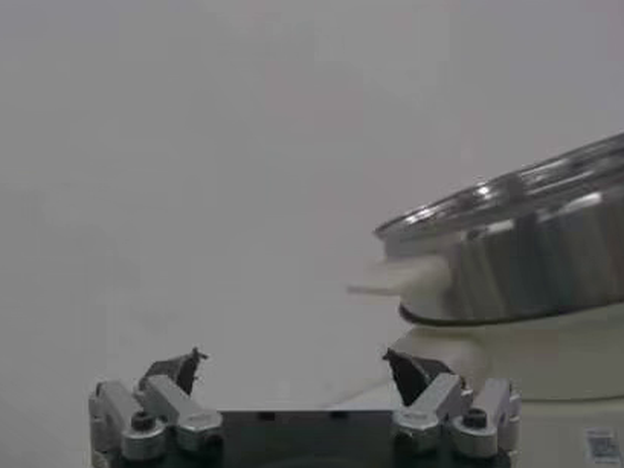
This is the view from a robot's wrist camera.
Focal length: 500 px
### So how far away from us is point (x=540, y=180) in this picture?
0.532 m

### What's the as-the-crow-flies distance from point (x=453, y=221) to point (x=536, y=22)?
0.512 m

### From this vantage point, how far off is point (x=197, y=63)?
0.628 m

